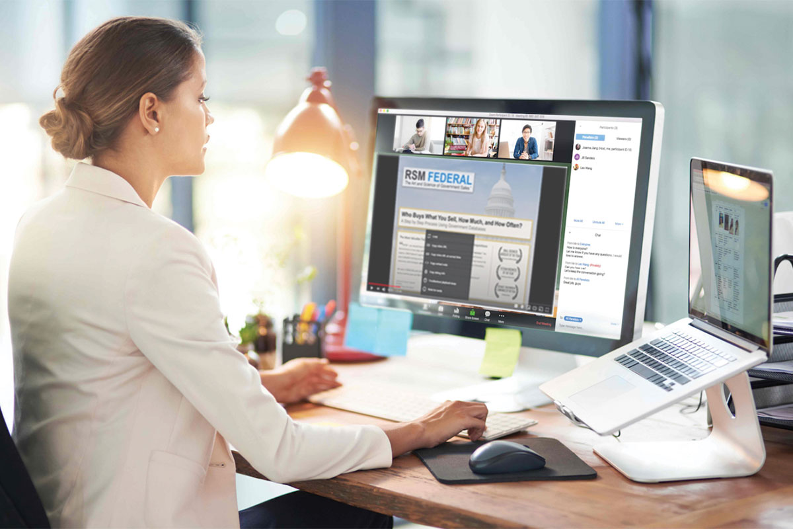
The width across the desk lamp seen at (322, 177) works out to 160 millimeters.
